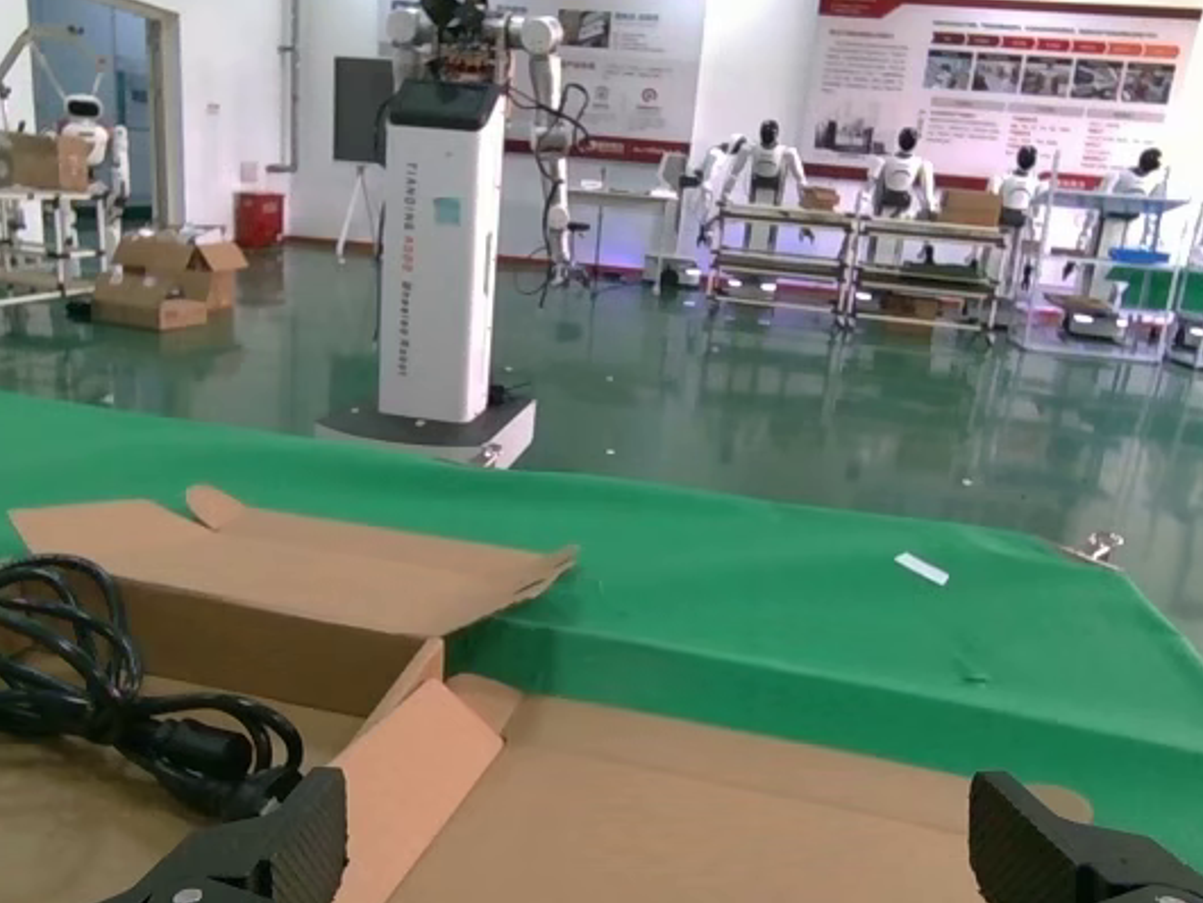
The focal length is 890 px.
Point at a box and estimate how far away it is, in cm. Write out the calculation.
Location: (961, 207)
Edges: (939, 204), (1000, 211)
Span in pixels = √((1000 - 939)² + (211 - 204)²) = 61 px
True span ≈ 36.5 cm
Depth = focal length · true span / span in pixels = 890 · 36.5 / 61 = 532.5 cm
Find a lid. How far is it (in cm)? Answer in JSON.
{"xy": [371, 577], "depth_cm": 56.6}
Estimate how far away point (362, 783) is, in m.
0.333
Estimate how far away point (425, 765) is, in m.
0.374
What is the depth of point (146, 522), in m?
0.608
